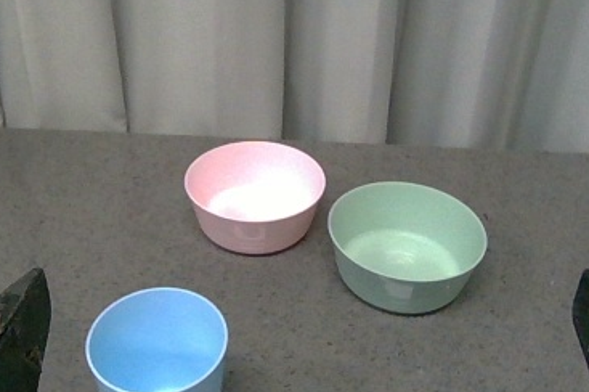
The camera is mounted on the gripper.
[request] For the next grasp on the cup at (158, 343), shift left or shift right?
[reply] left
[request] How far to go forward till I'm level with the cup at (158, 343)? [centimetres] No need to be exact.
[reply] 21cm
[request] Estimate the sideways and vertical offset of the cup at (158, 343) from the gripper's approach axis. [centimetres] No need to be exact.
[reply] left: 6cm and down: 24cm
